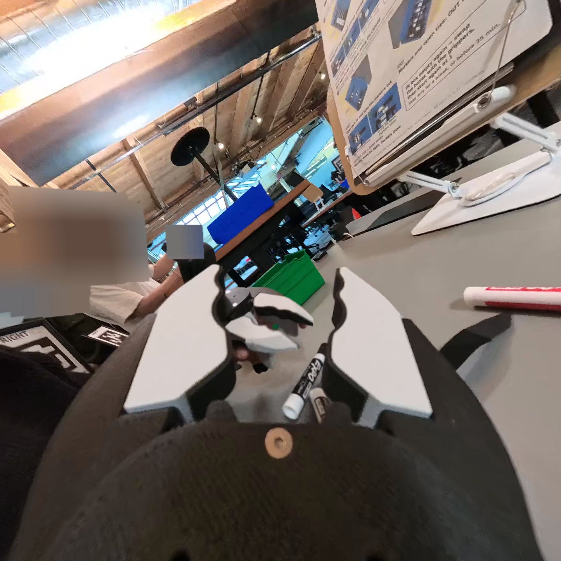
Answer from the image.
Q1. Is point (518, 377) more remote from the camera than point (78, 41)? Yes or no?
A1. No.

Q2. When you look at this picture and think about how far things are from the camera, which would you say is nearer, point (367, 174) or point (88, 376)?
A2. point (88, 376)

Q3. How much distance separates the camera from point (289, 543) in millimetres? Digits only.
A3. 38

Q4. Camera distance of point (346, 63) in millimetres? Digits only.
A4. 411

Q5. Tell me if point (383, 291) is beyond 200 millimeters from the camera. Yes or no?
A5. Yes.

Q6. What's the straight distance from point (78, 41) over to point (88, 376) in millimetres? Digits only.
A6. 2346

